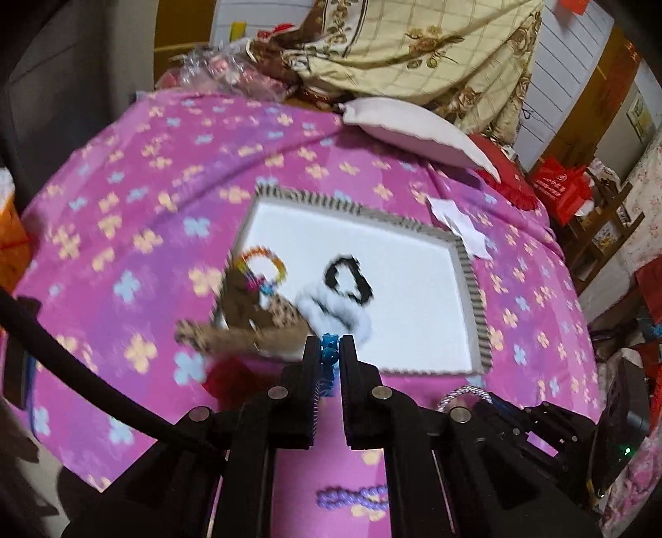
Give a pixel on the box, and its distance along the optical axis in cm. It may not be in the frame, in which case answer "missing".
column 471, row 289, 34.3 cm
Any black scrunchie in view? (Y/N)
Y
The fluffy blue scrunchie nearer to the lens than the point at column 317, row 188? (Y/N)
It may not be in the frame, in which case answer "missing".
Y
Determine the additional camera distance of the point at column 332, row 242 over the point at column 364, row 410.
27.5 cm
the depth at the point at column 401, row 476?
4.6 cm
